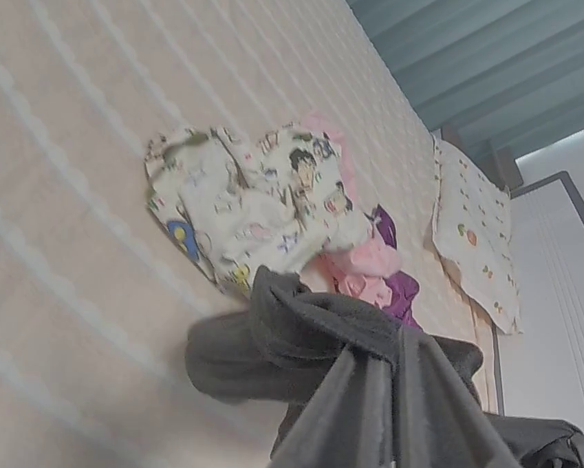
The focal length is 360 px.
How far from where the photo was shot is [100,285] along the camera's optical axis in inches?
12.27

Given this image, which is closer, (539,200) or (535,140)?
(539,200)

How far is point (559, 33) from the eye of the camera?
110.2cm

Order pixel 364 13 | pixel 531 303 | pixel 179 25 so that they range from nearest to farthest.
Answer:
pixel 179 25 < pixel 531 303 < pixel 364 13

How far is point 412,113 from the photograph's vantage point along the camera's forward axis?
4.055ft

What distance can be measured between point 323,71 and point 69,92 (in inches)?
23.02

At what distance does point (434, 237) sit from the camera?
2.899 ft

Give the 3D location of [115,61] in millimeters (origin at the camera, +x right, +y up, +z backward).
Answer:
(-209, 180, -368)

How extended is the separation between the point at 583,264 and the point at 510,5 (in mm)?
1130

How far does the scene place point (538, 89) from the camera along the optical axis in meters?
1.312

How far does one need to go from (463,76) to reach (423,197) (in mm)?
872

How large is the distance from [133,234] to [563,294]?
3.684 feet

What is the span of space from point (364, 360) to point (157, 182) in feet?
1.008

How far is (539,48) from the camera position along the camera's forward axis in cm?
118.8

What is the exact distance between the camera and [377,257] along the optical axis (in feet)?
1.641

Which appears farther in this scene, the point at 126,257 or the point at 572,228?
the point at 572,228

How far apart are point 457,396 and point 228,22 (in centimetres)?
62.9

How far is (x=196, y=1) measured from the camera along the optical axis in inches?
19.40

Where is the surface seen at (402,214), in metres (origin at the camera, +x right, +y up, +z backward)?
(0.261, 0.042, -0.827)

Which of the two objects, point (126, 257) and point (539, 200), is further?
point (539, 200)

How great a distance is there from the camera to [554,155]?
1.366 metres

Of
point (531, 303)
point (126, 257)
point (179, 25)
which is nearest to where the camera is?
point (126, 257)

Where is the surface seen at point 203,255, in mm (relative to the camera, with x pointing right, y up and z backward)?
(-89, -23, -375)
